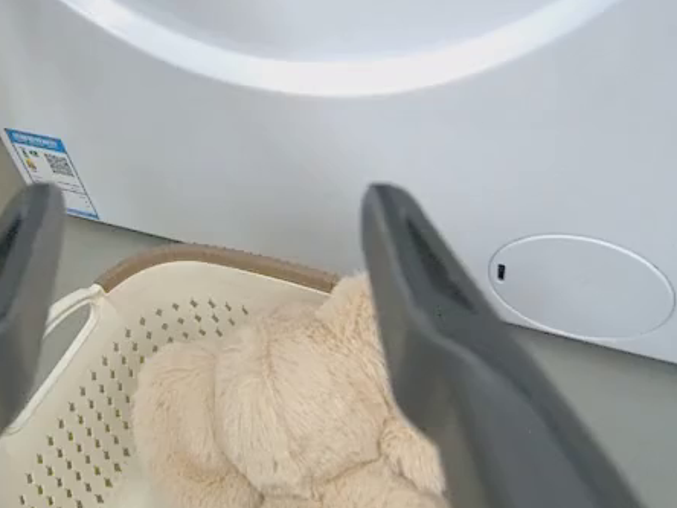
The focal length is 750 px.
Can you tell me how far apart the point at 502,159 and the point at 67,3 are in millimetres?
311

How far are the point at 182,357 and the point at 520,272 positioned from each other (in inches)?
9.43

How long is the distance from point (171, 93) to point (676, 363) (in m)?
0.418

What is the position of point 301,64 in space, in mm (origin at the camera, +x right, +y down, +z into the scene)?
(-24, -125, 487)

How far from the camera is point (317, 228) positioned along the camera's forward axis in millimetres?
591

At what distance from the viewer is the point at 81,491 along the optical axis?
1.714 feet

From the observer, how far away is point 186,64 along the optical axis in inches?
19.79

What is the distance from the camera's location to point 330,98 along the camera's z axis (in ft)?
1.583

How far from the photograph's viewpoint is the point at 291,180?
55.7 cm

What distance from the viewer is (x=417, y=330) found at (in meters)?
0.090

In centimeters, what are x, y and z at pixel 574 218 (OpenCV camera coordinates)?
(14.3, -2.4, 49.8)

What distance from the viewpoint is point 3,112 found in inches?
24.34

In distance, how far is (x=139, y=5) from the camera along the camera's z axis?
0.495m

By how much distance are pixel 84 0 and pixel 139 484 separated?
356mm

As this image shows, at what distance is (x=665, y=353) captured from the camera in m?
0.571

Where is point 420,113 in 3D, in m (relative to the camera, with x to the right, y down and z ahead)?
(0.049, -0.087, 0.468)
